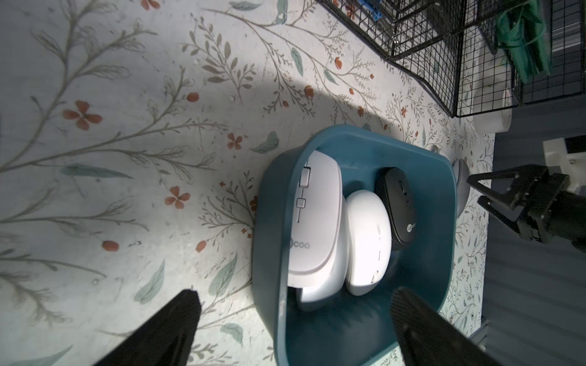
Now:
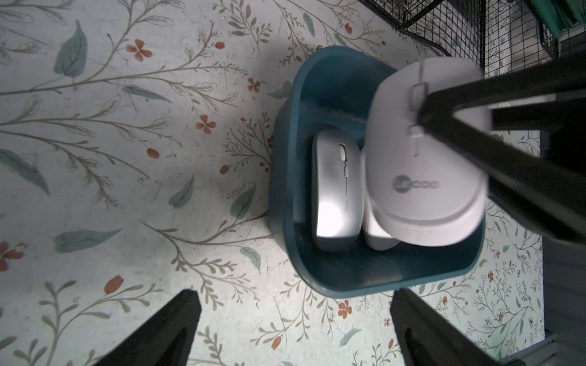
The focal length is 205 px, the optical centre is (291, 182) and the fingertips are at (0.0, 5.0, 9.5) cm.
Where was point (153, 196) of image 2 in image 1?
[114, 297]
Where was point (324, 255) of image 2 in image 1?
[309, 315]
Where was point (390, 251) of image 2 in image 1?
[370, 295]
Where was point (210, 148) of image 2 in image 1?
[183, 224]
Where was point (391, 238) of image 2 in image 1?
[370, 284]
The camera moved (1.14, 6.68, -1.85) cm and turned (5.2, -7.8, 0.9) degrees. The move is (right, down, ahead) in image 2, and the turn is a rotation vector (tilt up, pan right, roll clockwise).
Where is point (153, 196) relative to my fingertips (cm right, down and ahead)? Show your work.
Match in image 1: (114, 297)
Lens distortion: small
With the camera's turn undone = (114, 297) rotated by (-5.2, 7.8, -0.9) degrees = (152, 312)
Disparity in y = 312 - 196 = 116 px
Pixels from centre = 312 - 182 = 130 px
Depth = (focal length * move down - pixels from centre * move ahead) / disparity = (205 * 6.68 - 130 * (-1.85)) / 116 = (1369.4 - (-240.5)) / 116 = 1609.9 / 116 = 13.9 cm
Right of the camera = (x - centre x) * depth / focal length = (153 - 291) * 13.9 / 205 = -9.4 cm
Down from the camera = (y - centre y) * depth / focal length = (196 - 182) * 13.9 / 205 = 0.9 cm
From the fingertips = (right, down, depth) - fingertips = (-9.4, 0.9, 13.9) - (0.0, 5.0, 9.5) = (-9.4, -4.1, 4.4) cm
If I closed now, would that point be between the fingertips? no
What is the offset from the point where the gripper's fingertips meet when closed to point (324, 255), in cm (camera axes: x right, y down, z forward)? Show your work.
Match in image 1: (309, 315)
Lens distortion: small
With the camera's turn undone = (309, 315) rotated by (-5.2, 7.8, -0.9) degrees = (342, 346)
Disparity in y = 346 - 255 = 91 px
Pixels from centre = 346 - 182 = 164 px
Depth = (focal length * move down - pixels from centre * move ahead) / disparity = (205 * 6.68 - 164 * (-1.85)) / 91 = (1369.4 - (-303.4)) / 91 = 1672.8 / 91 = 18.4 cm
Right of the camera: about 2.9 cm
Down from the camera: about 6.1 cm
From the fingertips = (right, down, depth) - fingertips = (2.9, 6.1, 18.4) - (0.0, 5.0, 9.5) = (2.9, 1.1, 8.9) cm
If I closed now, would that point be between the fingertips? no
